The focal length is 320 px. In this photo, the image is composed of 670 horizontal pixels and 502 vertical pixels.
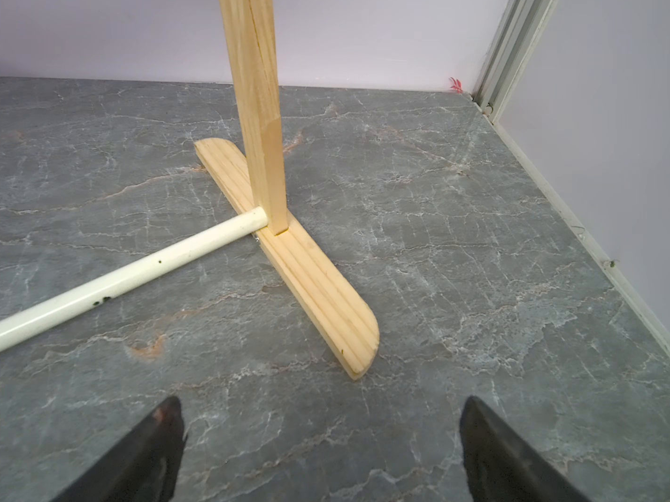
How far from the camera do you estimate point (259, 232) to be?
0.216 meters

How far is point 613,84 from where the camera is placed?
0.978ft

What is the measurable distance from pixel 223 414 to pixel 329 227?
0.135 metres

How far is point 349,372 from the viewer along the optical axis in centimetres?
17.2

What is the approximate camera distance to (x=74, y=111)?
301 mm

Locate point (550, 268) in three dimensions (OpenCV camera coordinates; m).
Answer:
(0.155, 0.011, 0.238)

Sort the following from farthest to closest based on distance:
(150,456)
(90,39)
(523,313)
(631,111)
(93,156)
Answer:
(90,39) > (631,111) > (93,156) > (523,313) > (150,456)

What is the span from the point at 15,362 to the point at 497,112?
504mm

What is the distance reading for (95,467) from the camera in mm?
68

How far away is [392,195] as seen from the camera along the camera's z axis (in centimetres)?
27.0

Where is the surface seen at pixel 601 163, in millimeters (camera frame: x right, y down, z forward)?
(251, -78, 310)

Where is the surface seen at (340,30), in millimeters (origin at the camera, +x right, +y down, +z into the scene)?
(6, -241, 361)

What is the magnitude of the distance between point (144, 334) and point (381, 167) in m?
0.223

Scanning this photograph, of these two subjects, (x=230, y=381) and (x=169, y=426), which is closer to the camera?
(x=169, y=426)

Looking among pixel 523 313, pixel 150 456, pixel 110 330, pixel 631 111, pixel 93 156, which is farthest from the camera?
pixel 631 111

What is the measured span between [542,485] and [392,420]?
0.101 meters

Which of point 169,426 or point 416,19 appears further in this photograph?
point 416,19

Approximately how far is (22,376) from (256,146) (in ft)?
0.535

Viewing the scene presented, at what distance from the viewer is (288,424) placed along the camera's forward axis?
0.157 meters

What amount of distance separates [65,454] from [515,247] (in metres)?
0.293

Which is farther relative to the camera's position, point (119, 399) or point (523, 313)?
point (523, 313)

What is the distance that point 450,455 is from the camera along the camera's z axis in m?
0.158

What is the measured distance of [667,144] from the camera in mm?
260
